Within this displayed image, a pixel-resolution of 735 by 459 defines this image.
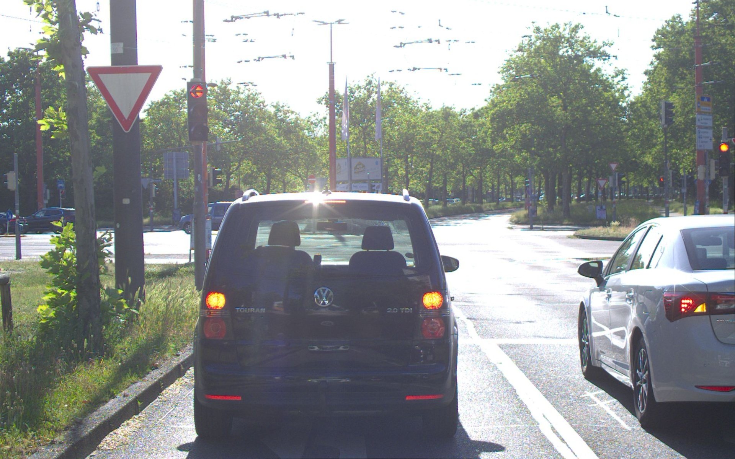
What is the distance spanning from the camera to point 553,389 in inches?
434

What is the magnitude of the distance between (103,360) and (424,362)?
14.9ft

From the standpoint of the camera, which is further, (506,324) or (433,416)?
(506,324)

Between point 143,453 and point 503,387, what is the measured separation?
12.9 feet

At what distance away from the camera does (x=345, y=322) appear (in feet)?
26.4

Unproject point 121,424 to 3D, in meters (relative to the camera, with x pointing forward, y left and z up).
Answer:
(8.77, 1.63, -1.32)

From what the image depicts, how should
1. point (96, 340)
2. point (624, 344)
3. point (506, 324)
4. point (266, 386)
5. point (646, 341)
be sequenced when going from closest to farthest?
point (266, 386) → point (646, 341) → point (624, 344) → point (96, 340) → point (506, 324)

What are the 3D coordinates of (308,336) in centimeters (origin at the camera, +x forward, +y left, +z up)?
(801, 34, -68)

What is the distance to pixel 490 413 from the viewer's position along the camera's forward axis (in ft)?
32.3

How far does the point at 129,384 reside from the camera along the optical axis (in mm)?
10320

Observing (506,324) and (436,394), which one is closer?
(436,394)

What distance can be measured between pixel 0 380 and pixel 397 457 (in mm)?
3172

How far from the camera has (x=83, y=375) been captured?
1035cm

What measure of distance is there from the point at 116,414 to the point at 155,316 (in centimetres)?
486

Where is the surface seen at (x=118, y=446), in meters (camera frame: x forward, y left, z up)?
(8.38, 1.58, -1.41)

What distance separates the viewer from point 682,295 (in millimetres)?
8441

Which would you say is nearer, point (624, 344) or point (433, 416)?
point (433, 416)

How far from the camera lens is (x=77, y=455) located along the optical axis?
7542 millimetres

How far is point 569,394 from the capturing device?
35.8 feet

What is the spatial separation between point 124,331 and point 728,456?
5894mm

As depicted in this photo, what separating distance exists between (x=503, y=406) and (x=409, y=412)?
2215 mm

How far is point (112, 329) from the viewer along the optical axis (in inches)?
506

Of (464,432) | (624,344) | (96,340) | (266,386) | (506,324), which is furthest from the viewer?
(506,324)
